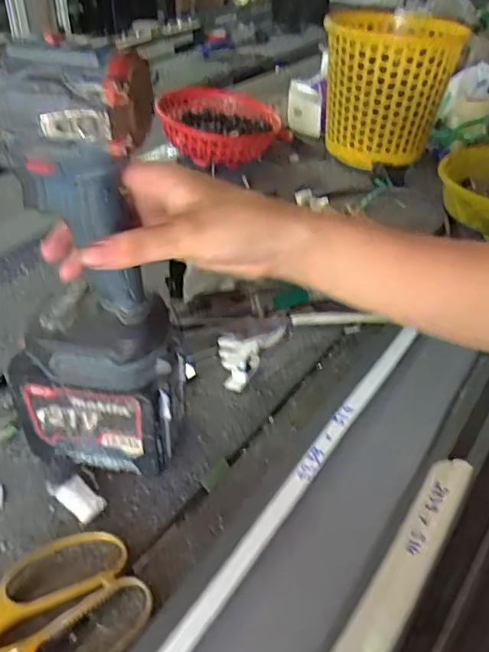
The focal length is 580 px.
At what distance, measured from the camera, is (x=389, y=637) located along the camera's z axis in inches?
12.75

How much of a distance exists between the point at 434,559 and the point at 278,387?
0.195 meters

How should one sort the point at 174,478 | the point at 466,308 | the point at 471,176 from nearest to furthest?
the point at 466,308 < the point at 174,478 < the point at 471,176

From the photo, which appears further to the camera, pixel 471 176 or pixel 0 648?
pixel 471 176

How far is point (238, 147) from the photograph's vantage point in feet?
2.860

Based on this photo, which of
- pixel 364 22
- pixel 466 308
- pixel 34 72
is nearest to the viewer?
pixel 34 72

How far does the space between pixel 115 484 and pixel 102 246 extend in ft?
0.661

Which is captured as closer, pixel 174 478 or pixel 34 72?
pixel 34 72

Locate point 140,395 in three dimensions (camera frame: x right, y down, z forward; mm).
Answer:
(-68, 46, 382)

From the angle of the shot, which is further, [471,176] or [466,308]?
[471,176]

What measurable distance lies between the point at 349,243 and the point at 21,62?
0.659ft

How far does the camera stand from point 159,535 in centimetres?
39.8

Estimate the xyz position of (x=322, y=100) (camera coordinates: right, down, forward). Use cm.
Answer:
(13.5, -39.2, 101.6)

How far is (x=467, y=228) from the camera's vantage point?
758 millimetres

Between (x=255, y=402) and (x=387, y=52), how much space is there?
56.8cm

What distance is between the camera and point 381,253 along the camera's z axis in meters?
0.360

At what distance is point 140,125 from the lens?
0.294 meters

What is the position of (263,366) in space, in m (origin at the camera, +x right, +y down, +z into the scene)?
(0.017, 0.037, 0.530)

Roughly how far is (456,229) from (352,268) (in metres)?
0.493

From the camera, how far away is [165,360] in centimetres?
38.4

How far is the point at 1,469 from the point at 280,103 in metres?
0.893

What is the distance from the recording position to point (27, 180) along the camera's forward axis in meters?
0.316

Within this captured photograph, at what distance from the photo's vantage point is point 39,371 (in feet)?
1.265
